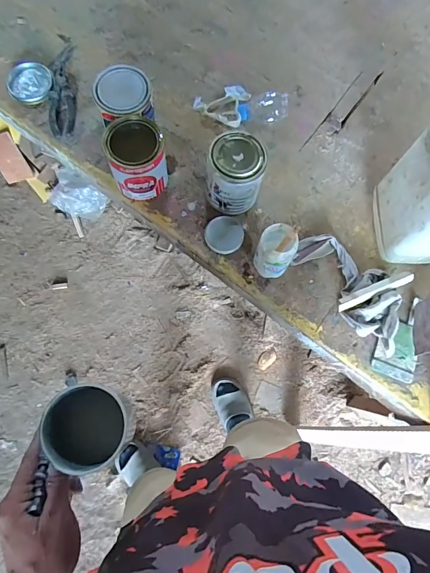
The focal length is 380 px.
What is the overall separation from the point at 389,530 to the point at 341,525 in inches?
1.83

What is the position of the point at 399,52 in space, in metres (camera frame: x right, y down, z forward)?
(0.451, -0.574, 0.926)

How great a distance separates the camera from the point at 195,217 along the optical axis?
0.78 m

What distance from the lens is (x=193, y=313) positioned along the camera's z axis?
5.124 ft

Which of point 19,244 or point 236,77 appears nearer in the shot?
point 236,77

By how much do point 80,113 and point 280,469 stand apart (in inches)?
31.55

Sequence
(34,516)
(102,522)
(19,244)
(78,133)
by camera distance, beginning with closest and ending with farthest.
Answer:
(34,516) → (78,133) → (102,522) → (19,244)

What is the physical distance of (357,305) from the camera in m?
0.72

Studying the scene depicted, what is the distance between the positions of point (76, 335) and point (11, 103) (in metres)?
0.95

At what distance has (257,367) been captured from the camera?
4.960 ft

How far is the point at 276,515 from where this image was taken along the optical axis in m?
0.40

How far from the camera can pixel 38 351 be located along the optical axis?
1.51 m

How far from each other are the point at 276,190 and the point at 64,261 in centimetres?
110.2

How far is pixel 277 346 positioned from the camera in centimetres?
150.2

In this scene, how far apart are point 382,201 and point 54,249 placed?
1.32 meters

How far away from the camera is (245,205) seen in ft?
2.54

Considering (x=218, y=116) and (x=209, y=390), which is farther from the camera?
(x=209, y=390)

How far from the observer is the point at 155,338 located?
1.55m

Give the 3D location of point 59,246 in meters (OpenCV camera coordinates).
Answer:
(-0.658, -0.168, 1.603)

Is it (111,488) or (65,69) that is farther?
(111,488)

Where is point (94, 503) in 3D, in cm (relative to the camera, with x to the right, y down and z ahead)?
(-43.4, 78.3, 136.7)

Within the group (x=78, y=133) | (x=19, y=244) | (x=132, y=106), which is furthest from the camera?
(x=19, y=244)

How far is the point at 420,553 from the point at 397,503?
134.4 cm
